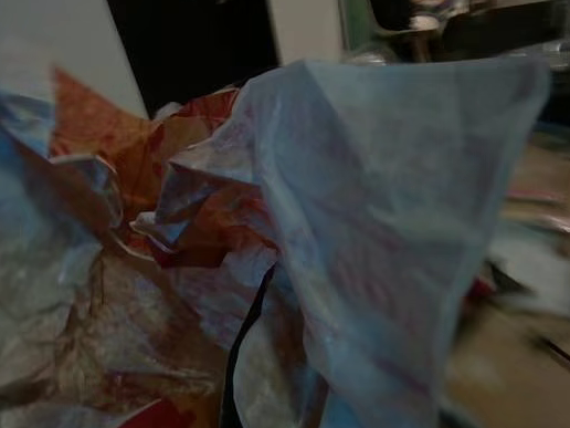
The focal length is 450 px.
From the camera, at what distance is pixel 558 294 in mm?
278

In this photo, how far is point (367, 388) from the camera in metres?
0.077

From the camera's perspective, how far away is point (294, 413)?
0.248 feet

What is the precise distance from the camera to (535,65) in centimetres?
8.5

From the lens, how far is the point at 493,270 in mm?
303

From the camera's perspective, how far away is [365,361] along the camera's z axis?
0.256ft

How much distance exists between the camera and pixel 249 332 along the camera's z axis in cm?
7.7

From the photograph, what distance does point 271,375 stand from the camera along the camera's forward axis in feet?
0.248

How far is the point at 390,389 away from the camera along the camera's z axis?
0.257 ft
